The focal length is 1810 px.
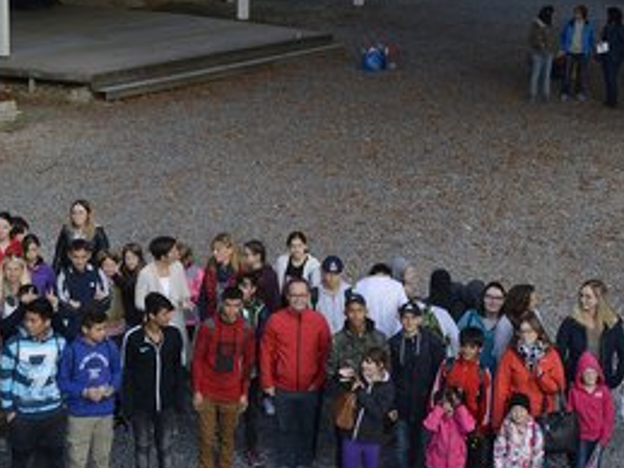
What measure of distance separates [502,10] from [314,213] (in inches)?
695

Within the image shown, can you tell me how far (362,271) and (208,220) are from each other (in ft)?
7.84

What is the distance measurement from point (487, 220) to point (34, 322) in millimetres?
9180

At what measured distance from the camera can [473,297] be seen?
530 inches

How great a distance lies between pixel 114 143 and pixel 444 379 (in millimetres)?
11909

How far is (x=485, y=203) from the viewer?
68.0 feet

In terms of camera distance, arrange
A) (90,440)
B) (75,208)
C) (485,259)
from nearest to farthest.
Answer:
(90,440) < (75,208) < (485,259)

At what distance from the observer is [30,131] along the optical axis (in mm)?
24246

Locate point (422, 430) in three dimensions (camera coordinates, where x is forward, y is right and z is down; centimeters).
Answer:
(1275, 78, 138)

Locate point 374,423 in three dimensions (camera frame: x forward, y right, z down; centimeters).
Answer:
(1204, 42, 126)

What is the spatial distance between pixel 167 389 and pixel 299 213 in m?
7.99

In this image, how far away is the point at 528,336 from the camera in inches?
481

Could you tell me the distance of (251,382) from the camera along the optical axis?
13.5 m

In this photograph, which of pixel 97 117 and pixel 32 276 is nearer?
pixel 32 276

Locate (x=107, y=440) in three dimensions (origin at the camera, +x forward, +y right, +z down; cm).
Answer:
(1223, -139, 139)

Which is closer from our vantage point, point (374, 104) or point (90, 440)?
point (90, 440)

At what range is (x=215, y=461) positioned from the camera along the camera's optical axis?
13.1 metres

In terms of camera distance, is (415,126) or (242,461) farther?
(415,126)

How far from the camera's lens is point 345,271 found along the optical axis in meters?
18.0

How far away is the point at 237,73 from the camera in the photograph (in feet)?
94.4

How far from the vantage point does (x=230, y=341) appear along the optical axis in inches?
487

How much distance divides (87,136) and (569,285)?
27.3ft

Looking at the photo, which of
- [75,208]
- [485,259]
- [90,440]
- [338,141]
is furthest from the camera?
[338,141]
